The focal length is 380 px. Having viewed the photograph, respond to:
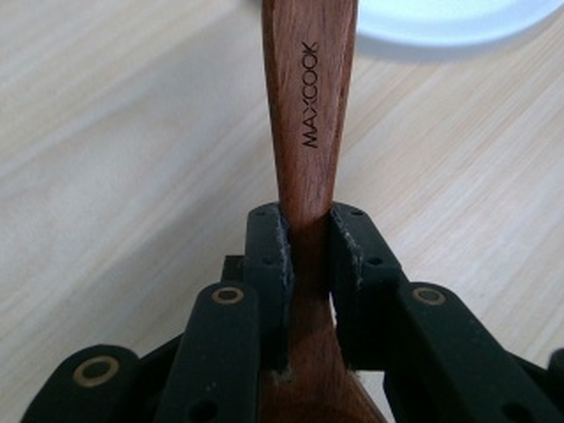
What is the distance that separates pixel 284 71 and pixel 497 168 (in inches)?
4.68

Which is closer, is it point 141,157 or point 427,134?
point 141,157

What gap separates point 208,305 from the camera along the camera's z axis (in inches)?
2.68

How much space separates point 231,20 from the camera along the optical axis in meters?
0.153

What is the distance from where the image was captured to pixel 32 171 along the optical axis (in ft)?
0.427

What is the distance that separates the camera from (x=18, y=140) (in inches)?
5.16

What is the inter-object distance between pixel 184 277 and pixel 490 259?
0.390 ft

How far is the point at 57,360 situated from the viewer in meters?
0.122

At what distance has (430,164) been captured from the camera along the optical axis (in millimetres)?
156

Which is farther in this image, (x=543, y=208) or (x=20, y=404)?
(x=543, y=208)

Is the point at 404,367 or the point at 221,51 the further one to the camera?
the point at 221,51

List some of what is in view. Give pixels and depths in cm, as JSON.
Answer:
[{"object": "spoon", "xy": [309, 106], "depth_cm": 8.5}, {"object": "stand", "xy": [462, 18], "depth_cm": 16.1}]

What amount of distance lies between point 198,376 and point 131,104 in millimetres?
117

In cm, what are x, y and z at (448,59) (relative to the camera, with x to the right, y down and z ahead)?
(7.1, -6.5, 16.5)

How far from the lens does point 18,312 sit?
0.400 feet

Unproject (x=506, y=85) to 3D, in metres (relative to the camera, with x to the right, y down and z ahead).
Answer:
(0.098, -0.055, 0.168)

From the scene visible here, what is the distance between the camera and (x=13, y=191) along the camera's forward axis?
0.420ft

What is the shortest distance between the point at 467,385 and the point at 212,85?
5.12 inches
